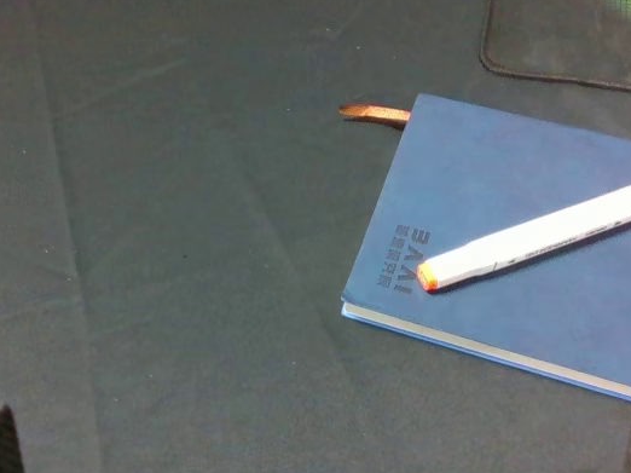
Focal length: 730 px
How far is the notebook displaced sideways from the gripper fingers? Give it in centimeters. Roughly is fine.
=> Right: 14 cm.
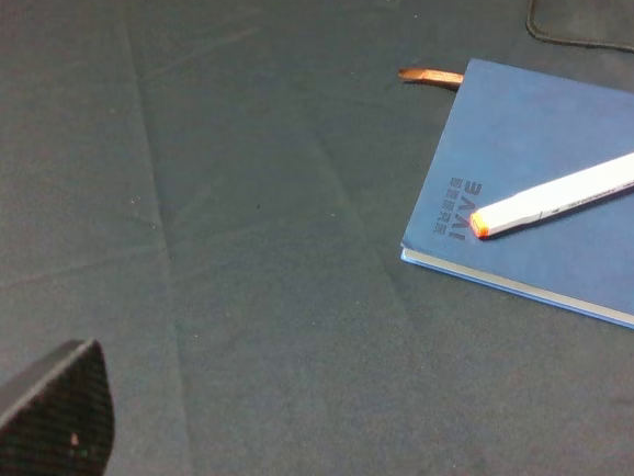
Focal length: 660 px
How far is the notebook displaced sideways from the gripper fingers? Give it in centimeters. Roughly is fine.
=> Right: 14 cm.
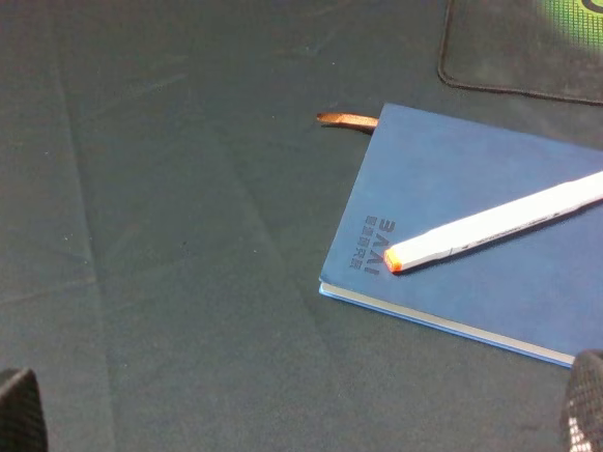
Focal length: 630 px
How far is the notebook displaced sideways from the gripper fingers? Give it in centimeters. Roughly is fine.
=> Right: 14 cm.
